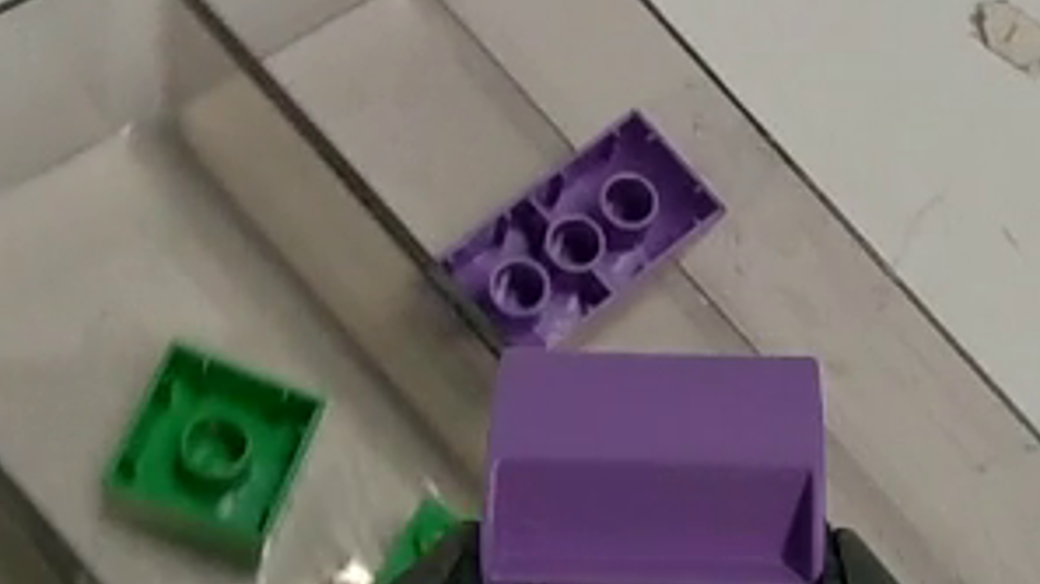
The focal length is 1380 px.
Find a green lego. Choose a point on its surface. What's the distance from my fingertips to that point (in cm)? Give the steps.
Where the fingertips would meet: at (657, 562), depth ≈ 14.9 cm
Green lego: at (204, 466), depth ≈ 26.3 cm
Forward = object depth − fingertip depth = 26.3 − 14.9 = 11.4 cm
Right of the fingertips ≈ -9.2 cm
Down from the fingertips ≈ -0.5 cm
Straight-line distance = √(forward² + right² + down²) = √(11.4² + (-9.2)² + (-0.5)²) = 14.7 cm
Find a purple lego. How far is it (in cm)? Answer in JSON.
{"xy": [656, 484], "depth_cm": 12.6}
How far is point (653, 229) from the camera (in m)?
0.308
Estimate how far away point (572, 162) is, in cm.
30.2
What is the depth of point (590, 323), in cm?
32.1
